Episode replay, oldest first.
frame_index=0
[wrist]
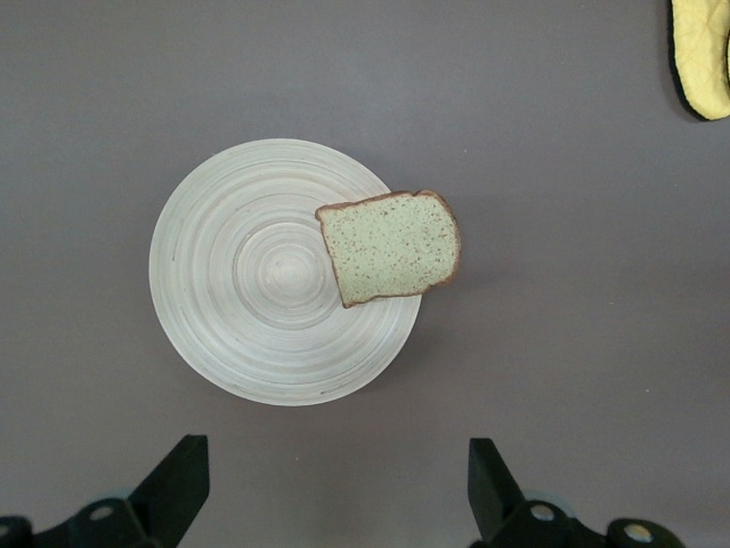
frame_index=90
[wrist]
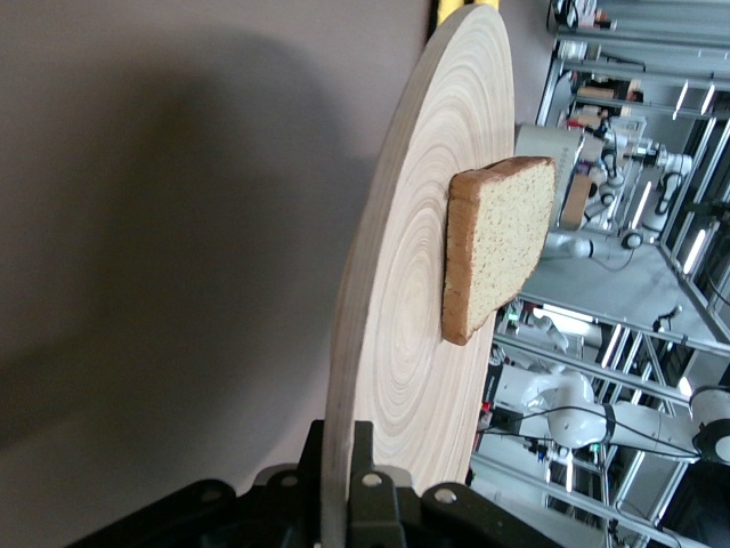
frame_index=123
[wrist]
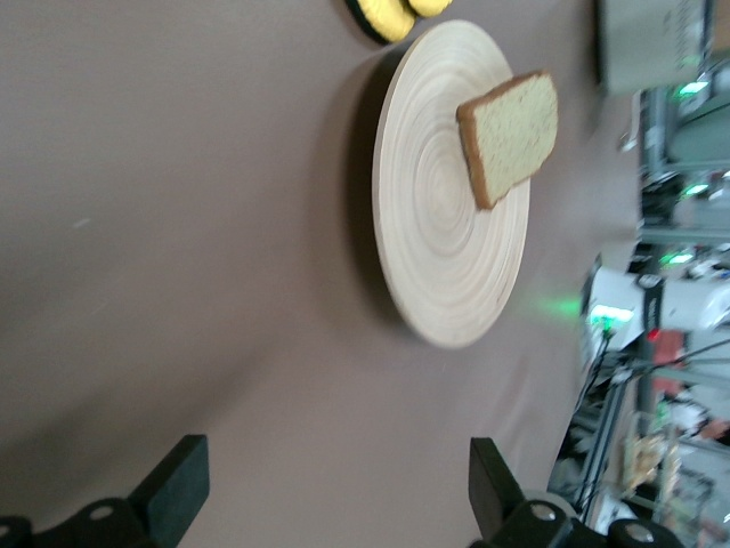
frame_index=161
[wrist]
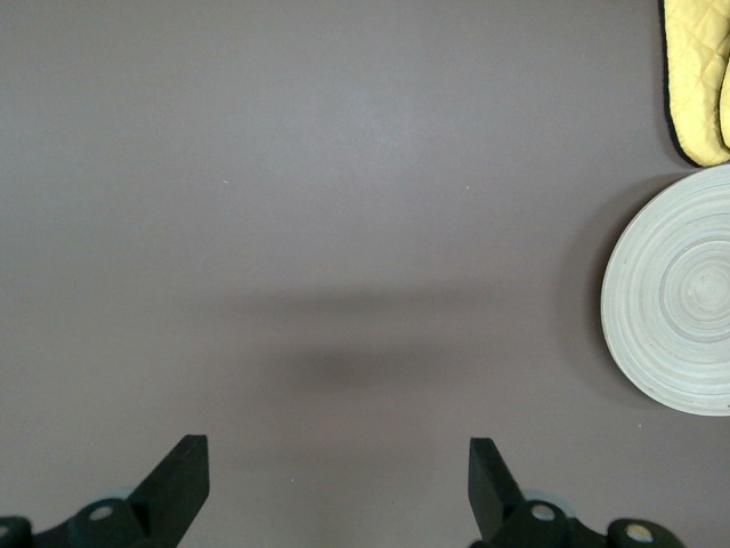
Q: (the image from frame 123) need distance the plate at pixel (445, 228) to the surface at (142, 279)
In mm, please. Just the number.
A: 295
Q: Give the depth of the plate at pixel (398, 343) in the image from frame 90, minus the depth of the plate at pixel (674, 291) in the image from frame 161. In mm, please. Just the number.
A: -319
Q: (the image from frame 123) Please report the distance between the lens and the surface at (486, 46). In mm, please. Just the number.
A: 445
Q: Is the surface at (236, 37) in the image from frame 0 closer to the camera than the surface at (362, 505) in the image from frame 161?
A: Yes.
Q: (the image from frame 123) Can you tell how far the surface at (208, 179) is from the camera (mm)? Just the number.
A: 258
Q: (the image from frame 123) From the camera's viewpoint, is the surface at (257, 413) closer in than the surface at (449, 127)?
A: Yes.
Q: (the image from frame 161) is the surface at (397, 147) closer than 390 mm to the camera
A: No.
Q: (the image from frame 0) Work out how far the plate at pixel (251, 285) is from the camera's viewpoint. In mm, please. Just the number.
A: 516
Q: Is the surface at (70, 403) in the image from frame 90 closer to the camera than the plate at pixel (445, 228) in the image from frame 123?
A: Yes.
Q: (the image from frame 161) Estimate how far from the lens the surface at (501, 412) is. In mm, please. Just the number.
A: 565
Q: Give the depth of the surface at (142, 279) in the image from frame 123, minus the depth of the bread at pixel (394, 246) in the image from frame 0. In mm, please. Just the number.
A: -231
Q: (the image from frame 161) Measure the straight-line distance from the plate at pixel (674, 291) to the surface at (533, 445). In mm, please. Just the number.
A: 258
